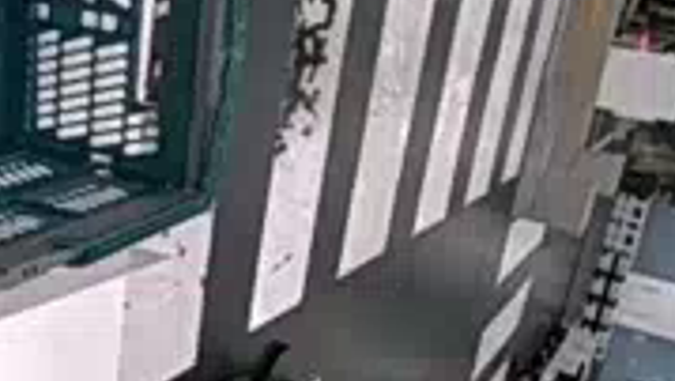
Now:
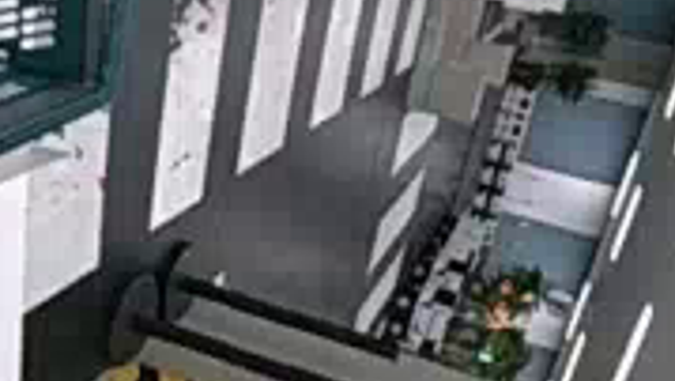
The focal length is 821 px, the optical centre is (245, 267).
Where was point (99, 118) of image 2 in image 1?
[200, 221]
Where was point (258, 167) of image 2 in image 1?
[359, 272]
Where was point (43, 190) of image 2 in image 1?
[143, 287]
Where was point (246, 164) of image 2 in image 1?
[348, 268]
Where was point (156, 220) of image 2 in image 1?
[255, 321]
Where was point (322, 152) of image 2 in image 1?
[425, 259]
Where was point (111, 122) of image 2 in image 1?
[213, 222]
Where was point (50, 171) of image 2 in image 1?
[150, 271]
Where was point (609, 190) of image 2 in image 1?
out of view
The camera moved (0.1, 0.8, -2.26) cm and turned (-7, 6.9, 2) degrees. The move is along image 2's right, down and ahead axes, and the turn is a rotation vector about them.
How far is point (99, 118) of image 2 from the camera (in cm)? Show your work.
In image 1: (200, 221)
Lens distortion: small
With the camera's turn undone = (200, 221) rotated by (7, -6.9, -2) degrees = (95, 121)
Shift in x = 95 - 99 = -4 px, too small to triangulate
Depth: about 228.0 cm
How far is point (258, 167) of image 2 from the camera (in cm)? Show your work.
In image 1: (359, 272)
Lens distortion: small
With the camera's turn undone = (359, 272) rotated by (7, -6.9, -2) degrees = (258, 169)
Shift in y = 169 - 167 = 2 px, too small to triangulate
Depth: about 369.4 cm
